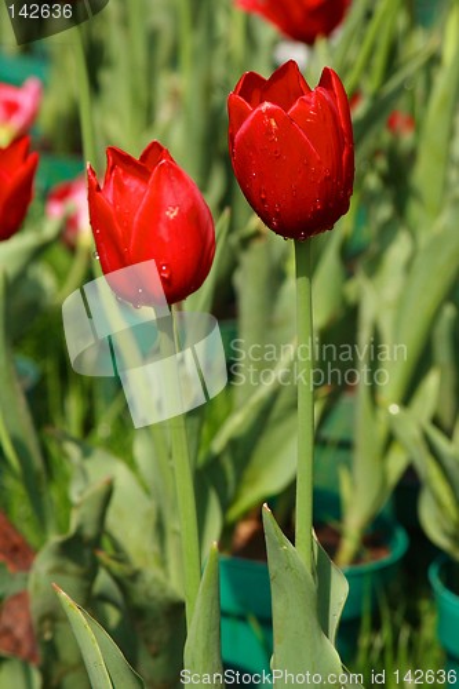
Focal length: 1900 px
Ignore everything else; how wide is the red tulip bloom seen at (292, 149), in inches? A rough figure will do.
2 in

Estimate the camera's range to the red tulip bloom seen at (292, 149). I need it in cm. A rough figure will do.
76 cm

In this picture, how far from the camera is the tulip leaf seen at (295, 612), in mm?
815 mm

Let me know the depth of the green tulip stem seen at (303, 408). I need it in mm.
800 mm

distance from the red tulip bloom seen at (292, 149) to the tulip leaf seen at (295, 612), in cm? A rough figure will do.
20 cm

